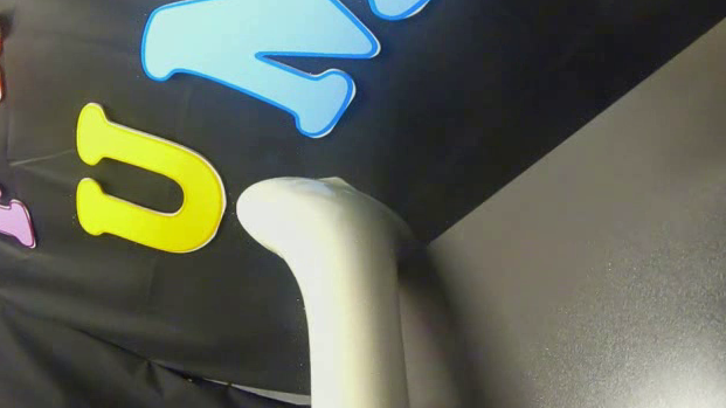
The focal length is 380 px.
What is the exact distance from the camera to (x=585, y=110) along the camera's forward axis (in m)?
0.422

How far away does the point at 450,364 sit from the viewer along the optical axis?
16.4 centimetres

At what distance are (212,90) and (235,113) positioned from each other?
0.050m

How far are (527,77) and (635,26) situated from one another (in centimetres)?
17.7

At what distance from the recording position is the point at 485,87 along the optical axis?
0.432m

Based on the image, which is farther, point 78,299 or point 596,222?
point 78,299

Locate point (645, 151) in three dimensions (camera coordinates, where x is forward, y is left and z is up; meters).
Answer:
(0.117, -0.107, 0.029)

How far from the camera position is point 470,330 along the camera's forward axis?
163mm

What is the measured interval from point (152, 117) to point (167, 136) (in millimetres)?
41

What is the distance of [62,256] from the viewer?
0.698 m

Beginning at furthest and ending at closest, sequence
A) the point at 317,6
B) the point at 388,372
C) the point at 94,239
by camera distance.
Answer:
the point at 94,239 → the point at 317,6 → the point at 388,372

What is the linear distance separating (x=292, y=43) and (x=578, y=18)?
33.2 cm

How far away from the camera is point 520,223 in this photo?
6.35 inches

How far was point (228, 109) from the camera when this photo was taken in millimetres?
478

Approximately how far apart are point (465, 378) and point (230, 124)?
464mm

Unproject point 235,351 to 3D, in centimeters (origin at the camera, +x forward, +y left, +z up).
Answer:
(74.9, 28.4, -36.2)

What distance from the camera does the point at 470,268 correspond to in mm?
178

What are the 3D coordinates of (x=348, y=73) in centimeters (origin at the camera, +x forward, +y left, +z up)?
(43.8, 1.7, 18.2)

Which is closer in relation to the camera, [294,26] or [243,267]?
[294,26]

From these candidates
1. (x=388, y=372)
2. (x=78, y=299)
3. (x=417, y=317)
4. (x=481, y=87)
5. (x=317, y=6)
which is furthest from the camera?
(x=78, y=299)

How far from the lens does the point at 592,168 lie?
5.41 inches

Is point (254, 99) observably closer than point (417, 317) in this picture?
No
